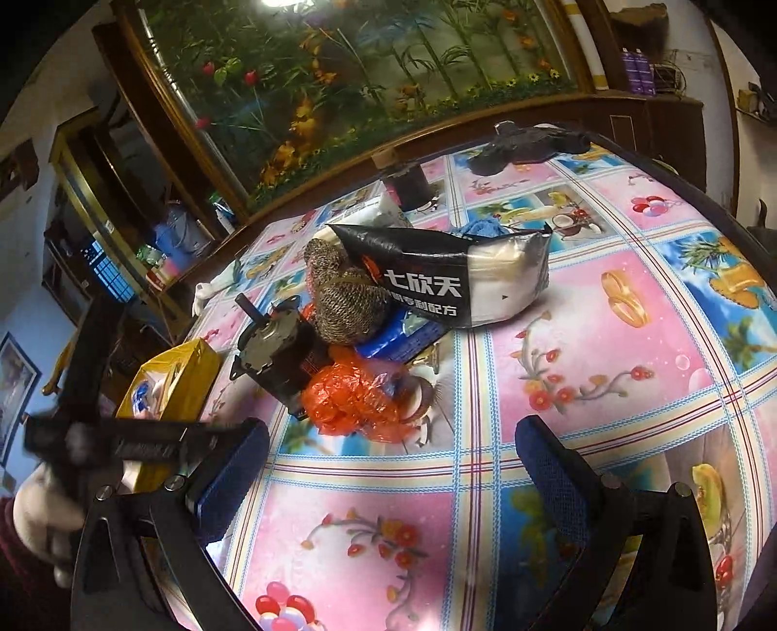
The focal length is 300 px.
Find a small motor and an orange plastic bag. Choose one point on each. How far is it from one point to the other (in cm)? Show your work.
Small motor: at (281, 349), depth ≈ 17.1 cm
Orange plastic bag: at (357, 393), depth ≈ 16.0 cm
Offset in the image plane ≈ 5.3 cm
Depth offset = 17.1 − 16.0 = 1.1 cm
Straight-line distance = √(offset in the image plane² + depth offset²) = √(5.3² + 1.1²) = 5.4 cm
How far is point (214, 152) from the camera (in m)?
1.147
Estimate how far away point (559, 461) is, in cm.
7.3
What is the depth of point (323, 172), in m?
1.211
